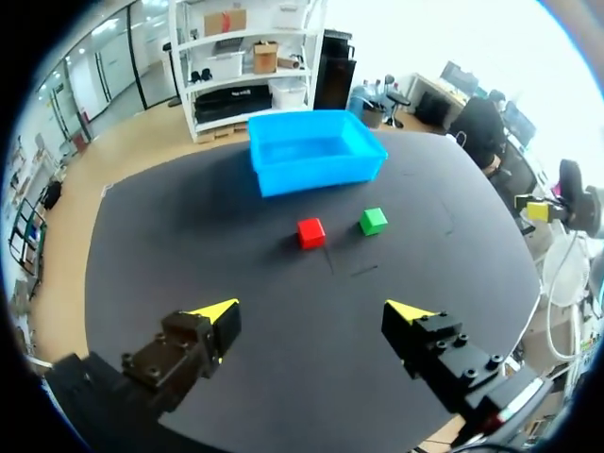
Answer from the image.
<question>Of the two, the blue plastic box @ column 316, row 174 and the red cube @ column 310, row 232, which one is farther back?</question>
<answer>The blue plastic box.</answer>
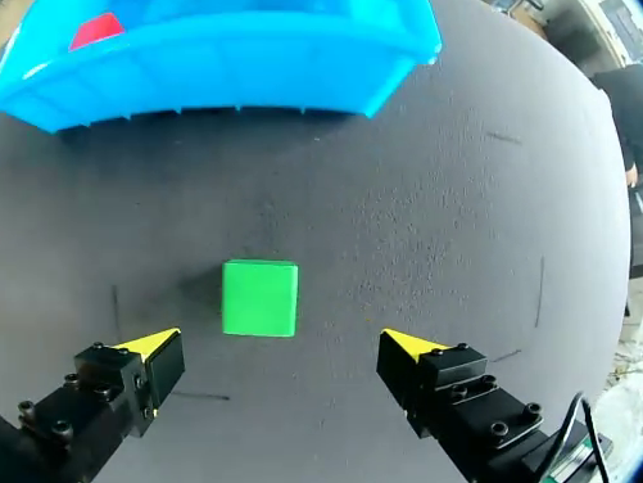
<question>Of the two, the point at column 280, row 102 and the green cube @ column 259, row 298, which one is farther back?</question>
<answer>The point at column 280, row 102.</answer>
